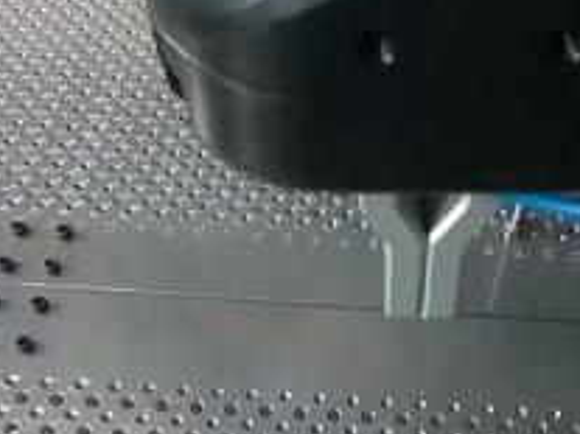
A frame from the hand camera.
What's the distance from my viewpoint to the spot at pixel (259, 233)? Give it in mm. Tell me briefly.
The spot at pixel (259, 233) sits 586 mm from the camera.
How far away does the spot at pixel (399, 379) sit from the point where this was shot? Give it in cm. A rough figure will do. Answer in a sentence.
Relative to the camera, the spot at pixel (399, 379) sits at a depth of 51 cm.
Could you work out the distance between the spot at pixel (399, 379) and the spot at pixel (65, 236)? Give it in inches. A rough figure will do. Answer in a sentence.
The estimated distance from the spot at pixel (65, 236) to the spot at pixel (399, 379) is 10 in.
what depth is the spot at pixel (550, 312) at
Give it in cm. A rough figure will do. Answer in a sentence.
In camera coordinates, the spot at pixel (550, 312) has a depth of 54 cm.
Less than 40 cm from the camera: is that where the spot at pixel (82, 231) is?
no
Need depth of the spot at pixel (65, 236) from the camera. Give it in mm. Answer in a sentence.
Looking through the camera, the spot at pixel (65, 236) is about 584 mm away.
